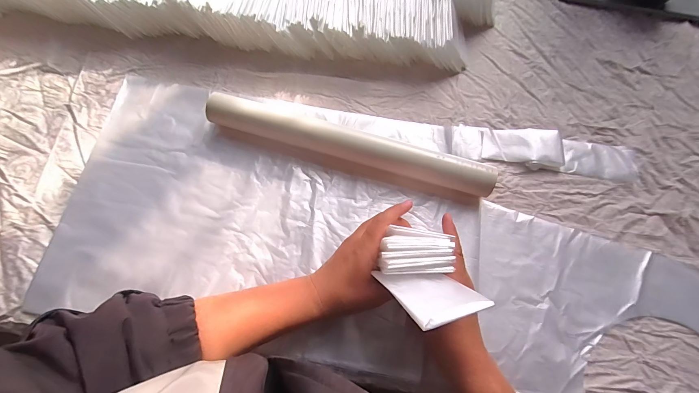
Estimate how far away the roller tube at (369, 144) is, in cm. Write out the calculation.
Edges: (205, 105), (494, 185)
Physical span ~ 37.7 cm
Apparent span = sqrt((494 - 205)**2 + (185 - 105)**2) = 300 px
Focal length ~ 320 px
Distance from the camera = focal length * physical span / apparent span = 320 * 37.7 / 300 = 40.2 cm
